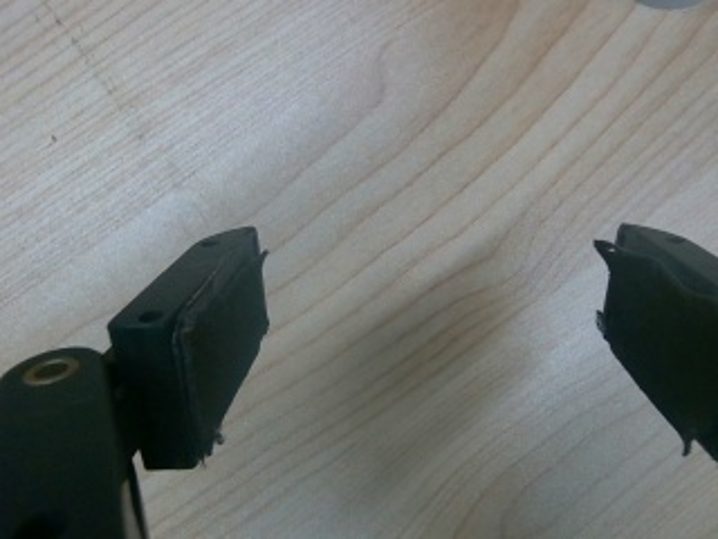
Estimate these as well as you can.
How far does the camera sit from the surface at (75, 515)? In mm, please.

51 millimetres

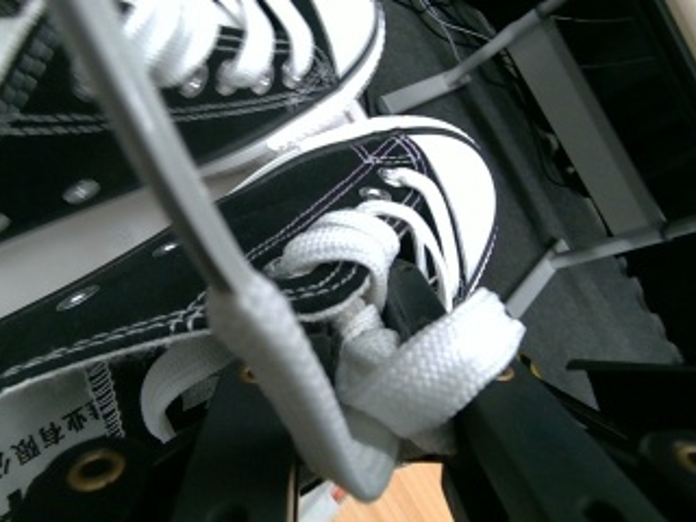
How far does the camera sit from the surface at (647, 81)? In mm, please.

1573 millimetres

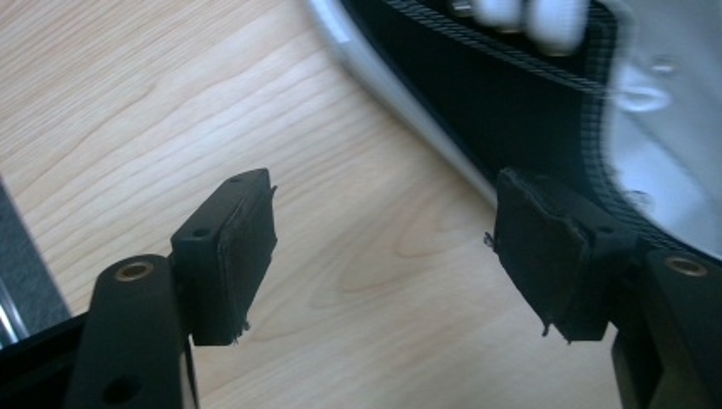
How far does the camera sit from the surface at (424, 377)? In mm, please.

160 millimetres

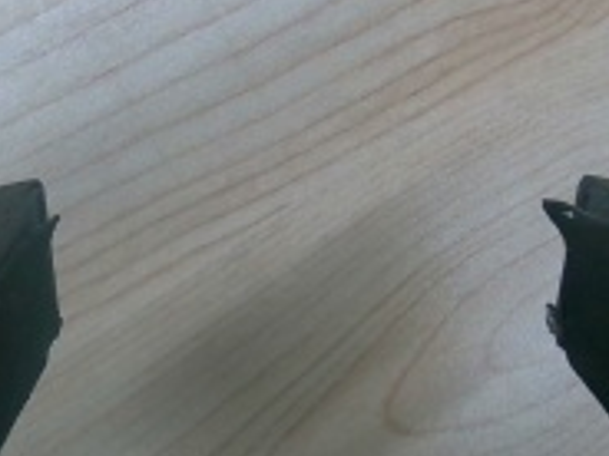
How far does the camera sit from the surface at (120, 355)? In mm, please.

128 millimetres

